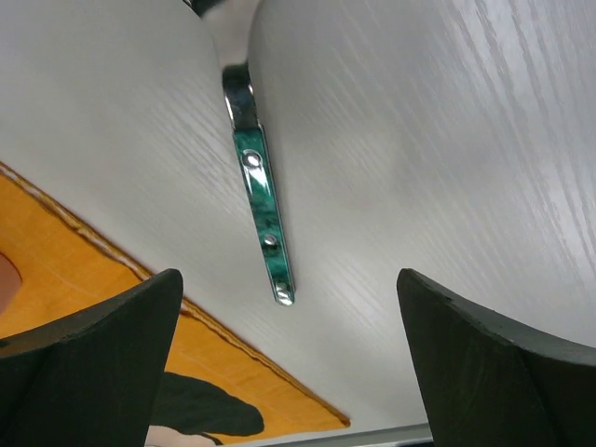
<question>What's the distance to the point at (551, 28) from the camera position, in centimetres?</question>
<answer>11.4 centimetres</answer>
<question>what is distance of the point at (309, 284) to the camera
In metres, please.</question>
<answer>0.213 metres</answer>
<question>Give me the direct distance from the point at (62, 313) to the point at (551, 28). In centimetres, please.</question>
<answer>31.5 centimetres</answer>
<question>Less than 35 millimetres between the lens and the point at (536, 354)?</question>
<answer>no</answer>
